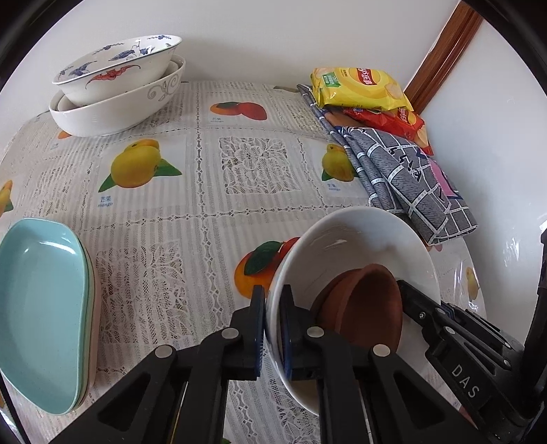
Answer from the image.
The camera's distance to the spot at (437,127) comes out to 43.0 cm.
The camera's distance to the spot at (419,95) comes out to 43.2 cm.
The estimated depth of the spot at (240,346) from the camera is 7.1 cm.
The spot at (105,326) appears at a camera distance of 11.0 cm.
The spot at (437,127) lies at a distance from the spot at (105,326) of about 75.6 cm.
